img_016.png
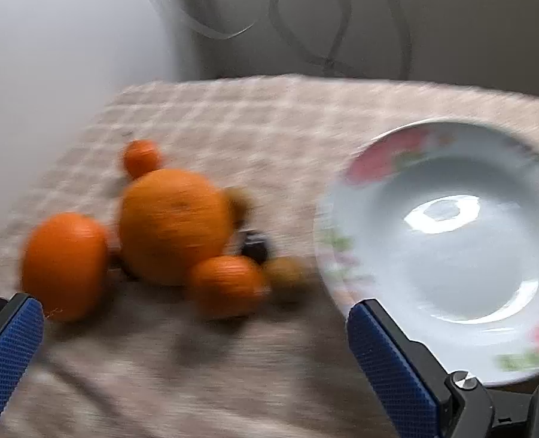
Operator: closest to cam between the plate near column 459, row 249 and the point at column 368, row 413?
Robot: the point at column 368, row 413
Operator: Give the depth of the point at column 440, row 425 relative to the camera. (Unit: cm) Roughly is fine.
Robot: 7 cm
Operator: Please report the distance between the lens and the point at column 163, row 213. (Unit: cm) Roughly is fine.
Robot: 20 cm
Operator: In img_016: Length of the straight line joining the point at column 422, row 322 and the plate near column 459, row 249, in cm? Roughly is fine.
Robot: 6 cm
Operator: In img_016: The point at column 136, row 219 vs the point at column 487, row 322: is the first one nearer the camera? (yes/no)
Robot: no
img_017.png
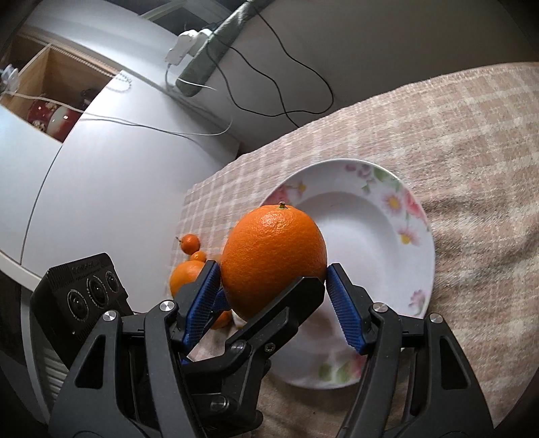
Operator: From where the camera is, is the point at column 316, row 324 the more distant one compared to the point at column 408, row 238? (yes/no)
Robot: yes
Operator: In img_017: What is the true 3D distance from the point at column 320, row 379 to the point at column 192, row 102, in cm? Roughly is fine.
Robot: 70 cm
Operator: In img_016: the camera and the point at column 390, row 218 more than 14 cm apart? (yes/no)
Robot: yes
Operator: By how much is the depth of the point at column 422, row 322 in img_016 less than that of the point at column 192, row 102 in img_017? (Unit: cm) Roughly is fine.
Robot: 38 cm
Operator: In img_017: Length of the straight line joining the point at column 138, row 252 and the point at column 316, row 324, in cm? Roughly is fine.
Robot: 45 cm
